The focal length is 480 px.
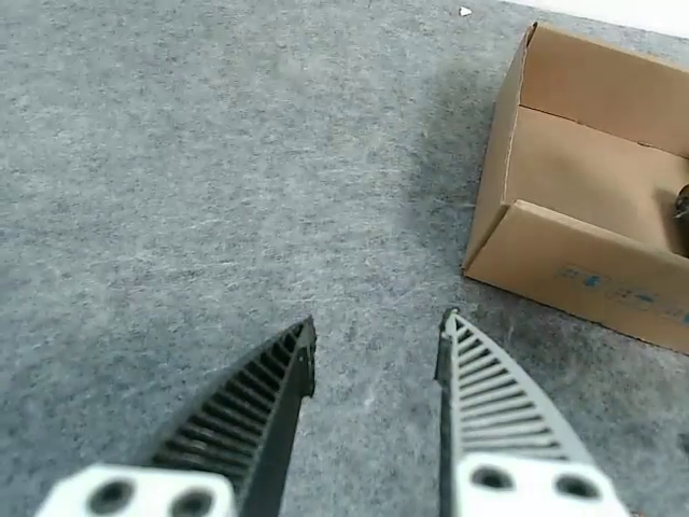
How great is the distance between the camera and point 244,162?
255mm

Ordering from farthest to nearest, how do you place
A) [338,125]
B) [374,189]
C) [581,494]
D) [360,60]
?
[360,60] → [338,125] → [374,189] → [581,494]

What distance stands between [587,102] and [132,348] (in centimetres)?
28.5

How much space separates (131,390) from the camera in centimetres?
18.1

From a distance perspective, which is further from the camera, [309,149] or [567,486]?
[309,149]

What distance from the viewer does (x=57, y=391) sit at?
0.584 feet

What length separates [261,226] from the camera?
0.762ft

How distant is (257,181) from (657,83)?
231 mm

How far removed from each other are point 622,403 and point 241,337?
0.160 m

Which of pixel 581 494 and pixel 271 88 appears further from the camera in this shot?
pixel 271 88

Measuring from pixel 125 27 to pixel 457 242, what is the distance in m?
0.250

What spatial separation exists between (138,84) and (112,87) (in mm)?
14

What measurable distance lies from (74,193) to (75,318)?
2.68 inches

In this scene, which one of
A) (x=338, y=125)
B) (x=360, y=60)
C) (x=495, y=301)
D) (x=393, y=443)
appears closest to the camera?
(x=393, y=443)

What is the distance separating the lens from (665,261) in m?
0.181

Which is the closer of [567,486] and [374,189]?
[567,486]

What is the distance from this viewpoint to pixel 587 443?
0.191m

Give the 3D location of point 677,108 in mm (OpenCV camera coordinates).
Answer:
(194, -87, 282)

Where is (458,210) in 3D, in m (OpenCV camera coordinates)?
(0.060, -0.025, 0.254)

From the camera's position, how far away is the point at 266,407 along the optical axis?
0.325 feet

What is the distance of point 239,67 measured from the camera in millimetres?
301

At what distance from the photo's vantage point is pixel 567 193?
0.869ft

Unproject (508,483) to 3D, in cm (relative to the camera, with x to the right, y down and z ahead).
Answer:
(2.6, 3.5, 7.6)
